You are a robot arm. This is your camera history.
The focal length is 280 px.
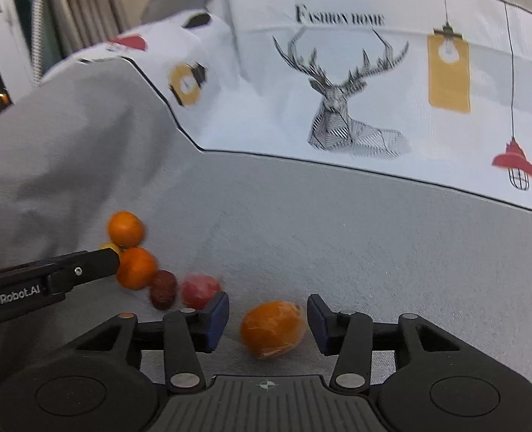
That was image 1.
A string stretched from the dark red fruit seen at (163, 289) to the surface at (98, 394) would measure seventeen centimetres.
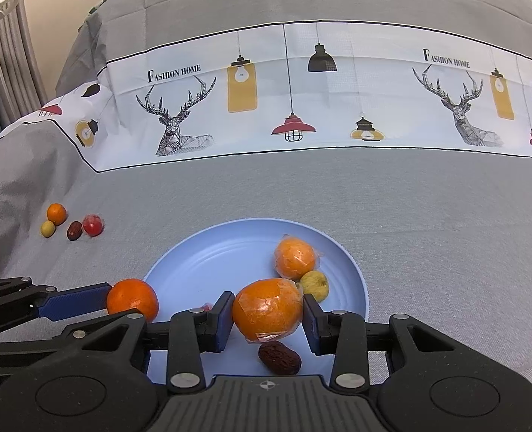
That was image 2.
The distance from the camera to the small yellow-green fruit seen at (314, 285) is twenty-two centimetres.
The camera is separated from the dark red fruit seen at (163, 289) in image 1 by twenty-one centimetres.
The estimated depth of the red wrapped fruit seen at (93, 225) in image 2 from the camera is thirty-five centimetres.
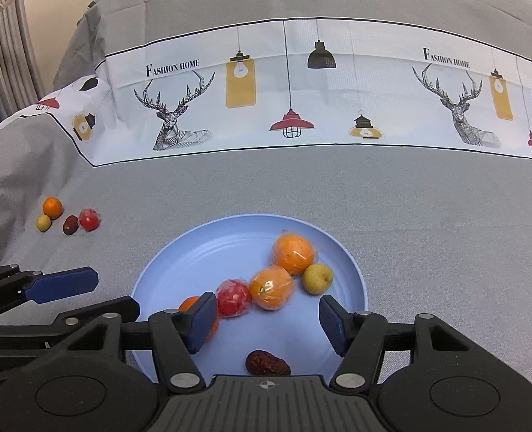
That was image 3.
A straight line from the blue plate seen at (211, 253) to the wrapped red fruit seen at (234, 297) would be eight centimetres long.
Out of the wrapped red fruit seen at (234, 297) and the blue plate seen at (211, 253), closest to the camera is the wrapped red fruit.
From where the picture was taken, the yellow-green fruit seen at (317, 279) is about twenty-three centimetres away.
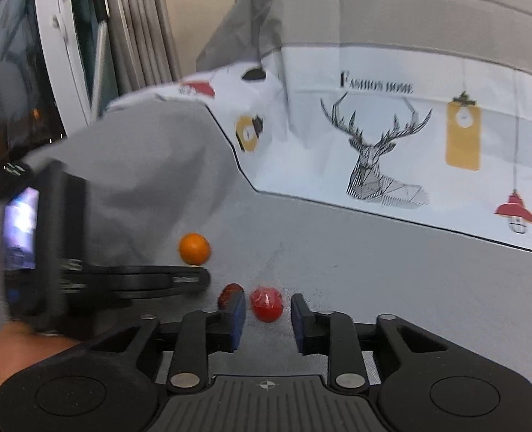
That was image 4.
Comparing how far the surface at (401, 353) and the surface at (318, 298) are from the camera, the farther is the surface at (318, 298).
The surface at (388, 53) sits thirty-nine centimetres from the camera.
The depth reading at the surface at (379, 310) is twenty-four centimetres.
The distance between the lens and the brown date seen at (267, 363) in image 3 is seventeen centimetres.
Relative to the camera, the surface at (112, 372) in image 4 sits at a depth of five centimetres.
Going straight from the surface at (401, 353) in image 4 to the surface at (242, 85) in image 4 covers forty-nine centimetres.
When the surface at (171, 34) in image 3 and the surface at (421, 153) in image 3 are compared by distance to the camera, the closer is the surface at (421, 153) in image 3.
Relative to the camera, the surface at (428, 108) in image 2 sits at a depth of forty-eight centimetres.
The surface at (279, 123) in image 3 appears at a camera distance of fifty-one centimetres.
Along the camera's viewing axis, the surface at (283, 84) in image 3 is fifty-two centimetres out.
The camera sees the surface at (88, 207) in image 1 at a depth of twenty-five centimetres.
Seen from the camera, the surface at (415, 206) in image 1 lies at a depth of twenty-five centimetres.
